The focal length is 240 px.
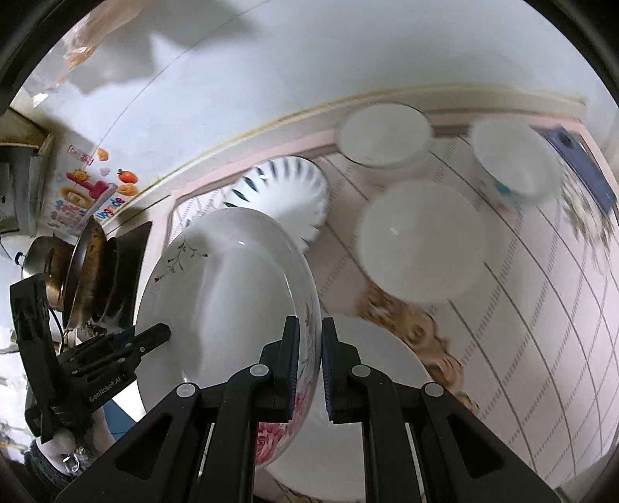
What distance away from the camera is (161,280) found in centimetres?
20.2

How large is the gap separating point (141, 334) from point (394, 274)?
0.248m

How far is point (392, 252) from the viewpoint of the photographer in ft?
0.788

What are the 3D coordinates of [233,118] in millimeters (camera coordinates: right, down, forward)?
(-118, -230, 317)

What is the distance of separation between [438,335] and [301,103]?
0.346 meters

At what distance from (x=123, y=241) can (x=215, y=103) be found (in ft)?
1.697

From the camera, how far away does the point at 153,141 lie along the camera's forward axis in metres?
0.335

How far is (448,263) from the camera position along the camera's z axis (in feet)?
0.684

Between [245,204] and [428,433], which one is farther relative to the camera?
[245,204]

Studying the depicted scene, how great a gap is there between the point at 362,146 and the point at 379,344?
7.85 inches

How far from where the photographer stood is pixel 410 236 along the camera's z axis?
236mm

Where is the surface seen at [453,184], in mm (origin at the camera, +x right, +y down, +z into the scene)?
(170, -91, 230)

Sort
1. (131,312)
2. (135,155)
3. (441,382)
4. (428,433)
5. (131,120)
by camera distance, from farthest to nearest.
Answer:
(131,312) → (135,155) → (131,120) → (441,382) → (428,433)

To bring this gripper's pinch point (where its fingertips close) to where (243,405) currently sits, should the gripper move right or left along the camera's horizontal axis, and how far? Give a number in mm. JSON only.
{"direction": "left", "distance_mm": 20}

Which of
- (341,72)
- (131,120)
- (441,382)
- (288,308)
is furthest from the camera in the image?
(131,120)

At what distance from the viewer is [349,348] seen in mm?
94

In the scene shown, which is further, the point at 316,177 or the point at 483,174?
the point at 316,177

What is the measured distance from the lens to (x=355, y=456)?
0.558 feet

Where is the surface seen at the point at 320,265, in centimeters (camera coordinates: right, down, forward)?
(1.5, 0.3, 27.1)

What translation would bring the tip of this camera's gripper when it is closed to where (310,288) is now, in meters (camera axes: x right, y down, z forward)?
(0.000, -0.022, 0.003)

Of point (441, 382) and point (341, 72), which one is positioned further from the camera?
point (341, 72)

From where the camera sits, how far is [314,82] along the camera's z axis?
0.256 metres

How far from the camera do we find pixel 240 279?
0.182 metres

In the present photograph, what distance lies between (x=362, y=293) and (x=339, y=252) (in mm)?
54

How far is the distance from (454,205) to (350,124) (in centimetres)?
15.0

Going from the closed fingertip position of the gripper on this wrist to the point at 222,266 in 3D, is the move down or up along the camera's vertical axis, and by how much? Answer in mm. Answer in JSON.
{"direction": "up", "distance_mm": 34}

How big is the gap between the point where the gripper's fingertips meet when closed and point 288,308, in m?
0.028
